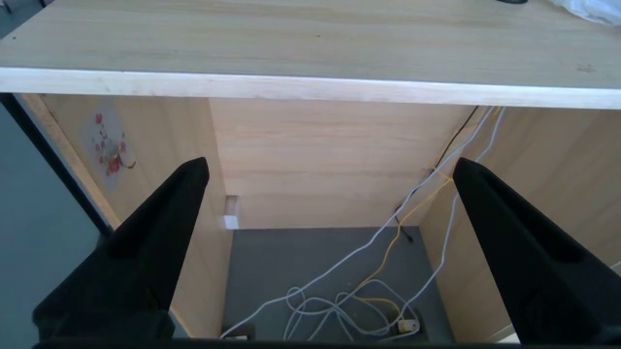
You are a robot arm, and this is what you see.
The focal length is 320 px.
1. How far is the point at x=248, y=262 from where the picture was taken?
The depth is 1.157 metres.
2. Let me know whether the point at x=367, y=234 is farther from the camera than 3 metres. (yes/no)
No.
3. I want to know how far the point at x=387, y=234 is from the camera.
1.268 metres or so.
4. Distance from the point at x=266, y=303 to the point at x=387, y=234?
About 0.521 metres, straight-line.
